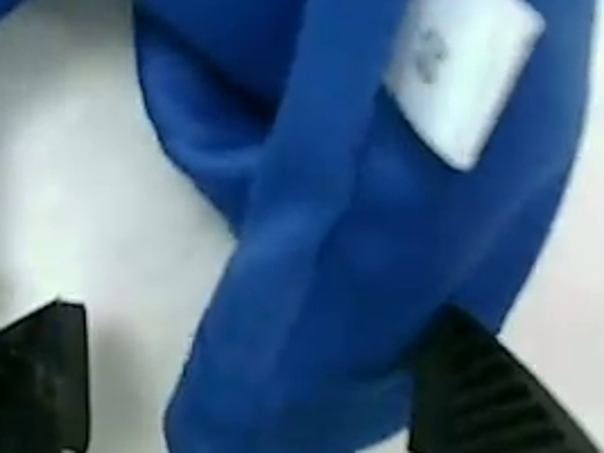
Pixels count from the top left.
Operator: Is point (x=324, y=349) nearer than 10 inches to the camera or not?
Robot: Yes
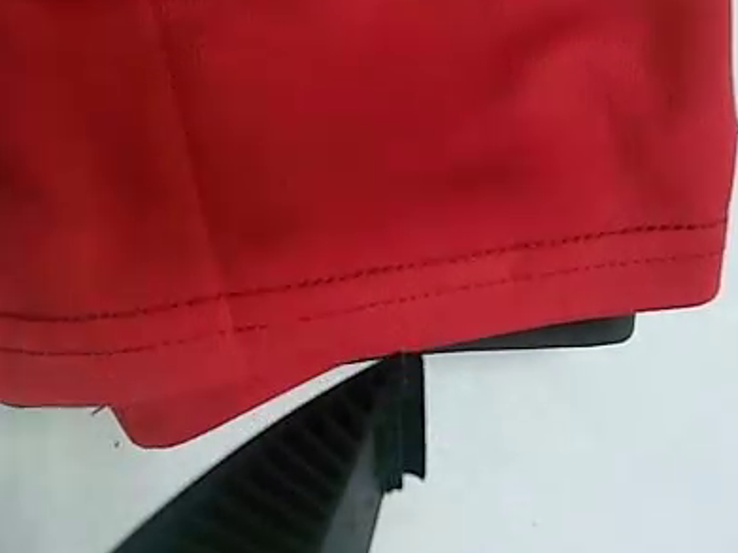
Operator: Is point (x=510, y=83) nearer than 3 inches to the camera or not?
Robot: No
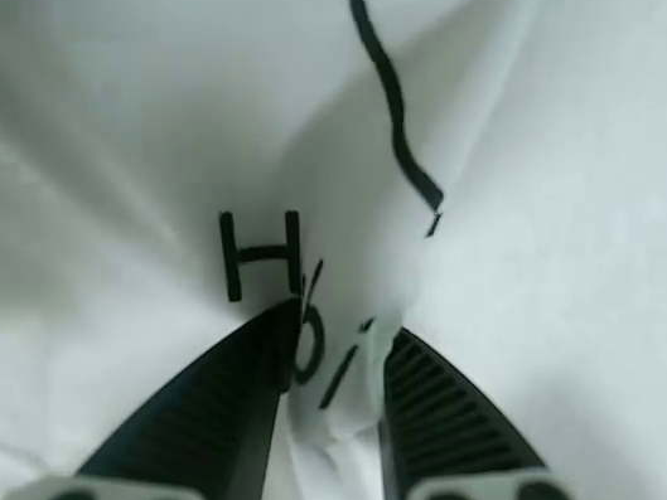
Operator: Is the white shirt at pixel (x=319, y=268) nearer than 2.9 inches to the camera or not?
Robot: No
